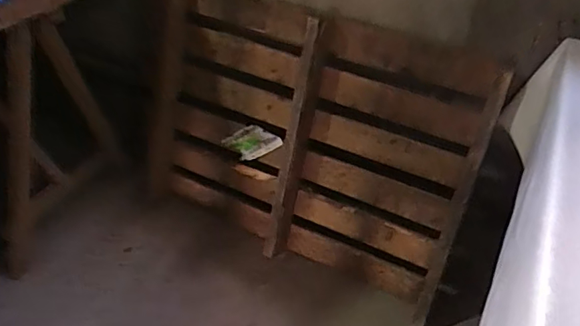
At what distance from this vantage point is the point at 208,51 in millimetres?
1439

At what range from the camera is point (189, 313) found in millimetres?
1336

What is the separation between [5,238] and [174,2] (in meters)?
0.786

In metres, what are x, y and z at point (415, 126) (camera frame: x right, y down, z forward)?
(0.317, -0.092, 1.234)

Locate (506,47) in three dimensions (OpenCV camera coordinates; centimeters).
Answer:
(48.0, -25.6, 106.2)

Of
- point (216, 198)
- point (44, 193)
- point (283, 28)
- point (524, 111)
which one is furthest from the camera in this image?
point (216, 198)

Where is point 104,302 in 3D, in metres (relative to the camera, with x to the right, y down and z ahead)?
(-0.489, 0.370, 1.363)

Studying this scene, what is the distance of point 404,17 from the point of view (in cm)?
136.9

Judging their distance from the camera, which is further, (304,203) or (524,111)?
(304,203)

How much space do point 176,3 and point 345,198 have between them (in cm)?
70.9

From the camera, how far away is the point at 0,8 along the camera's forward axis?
39.25 inches

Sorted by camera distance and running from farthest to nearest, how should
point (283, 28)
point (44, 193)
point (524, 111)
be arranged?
1. point (44, 193)
2. point (283, 28)
3. point (524, 111)

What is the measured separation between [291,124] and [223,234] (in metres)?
0.436

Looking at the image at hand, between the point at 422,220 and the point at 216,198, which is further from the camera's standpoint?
the point at 216,198

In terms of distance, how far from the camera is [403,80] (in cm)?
120.9

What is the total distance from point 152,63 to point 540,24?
3.717 feet

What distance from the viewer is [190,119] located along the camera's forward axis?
5.134 ft

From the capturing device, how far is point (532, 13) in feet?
3.303

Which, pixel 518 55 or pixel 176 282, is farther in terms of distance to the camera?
pixel 176 282

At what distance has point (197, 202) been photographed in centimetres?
161.1

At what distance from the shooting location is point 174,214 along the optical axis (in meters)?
1.617

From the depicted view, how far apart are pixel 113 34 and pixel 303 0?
61.1 cm

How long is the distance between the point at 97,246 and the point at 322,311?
702 millimetres
